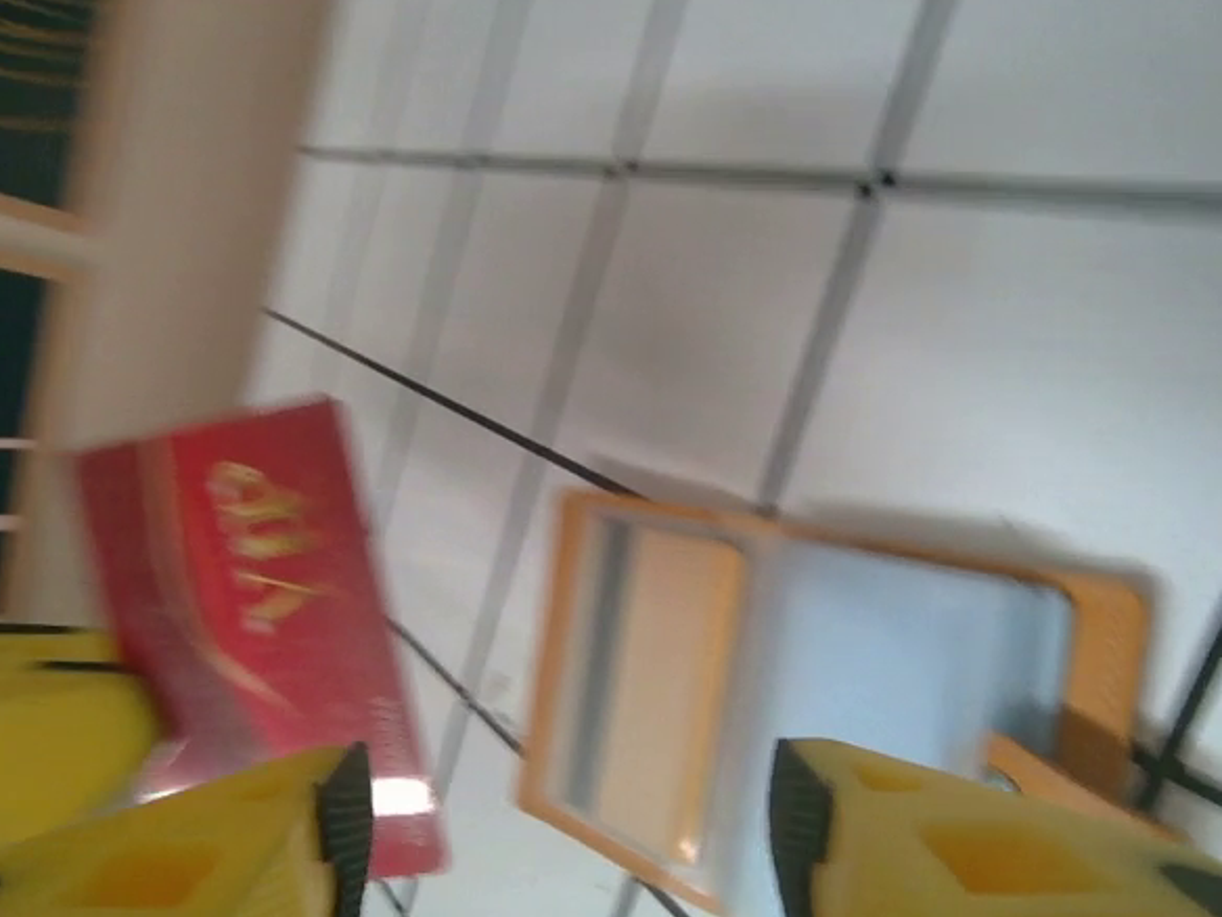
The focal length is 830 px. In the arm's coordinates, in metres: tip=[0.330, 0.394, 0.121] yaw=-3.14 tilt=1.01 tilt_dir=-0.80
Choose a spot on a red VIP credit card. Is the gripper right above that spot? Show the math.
Red VIP credit card: pixel (229, 526)
Where the gripper would land: (976, 717)
Error right in the picture ≈ -0.067 m
Error up in the picture ≈ 0.036 m
Picture right, in the arm's axes = (cos(yaw), sin(yaw)) = (cos(-3.14), sin(-3.14)) = (-1.000, -0.002)
Picture up, in the arm's axes = (-sin(yaw), cos(yaw)) = (0.002, -1.000)
Move = error right × picture right + error up × picture up = -0.067 × (-1.000, -0.002) + 0.036 × (0.002, -1.000) = (0.067, -0.036) m
New position = tip + move = (0.330, 0.394) + (0.067, -0.036) = (0.397, 0.358) m
Length of the move = √(0.067² + (-0.036)²) = 0.076 m
Lined up (within 0.02 m)? 0.076 ≥ 0.02, so no
